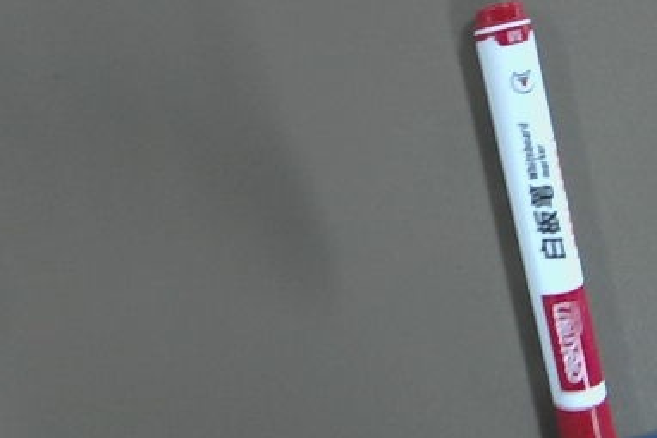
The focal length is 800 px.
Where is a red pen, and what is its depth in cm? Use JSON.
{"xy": [516, 98], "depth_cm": 21.8}
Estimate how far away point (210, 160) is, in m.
0.225
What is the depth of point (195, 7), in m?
0.223
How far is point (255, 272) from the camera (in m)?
0.227
